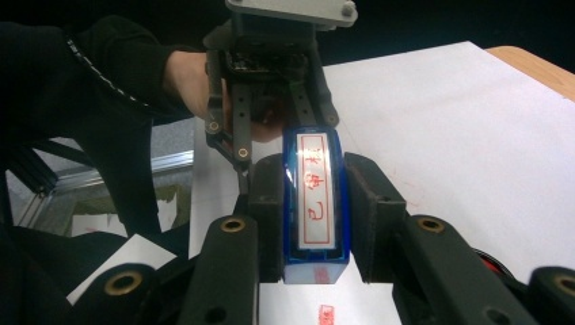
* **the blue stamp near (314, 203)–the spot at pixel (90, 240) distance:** 33.6 cm.
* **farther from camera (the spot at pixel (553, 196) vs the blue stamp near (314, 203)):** The spot at pixel (553, 196).
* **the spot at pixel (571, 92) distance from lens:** 42.4 cm.
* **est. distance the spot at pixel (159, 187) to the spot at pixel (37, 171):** 54.8 cm.
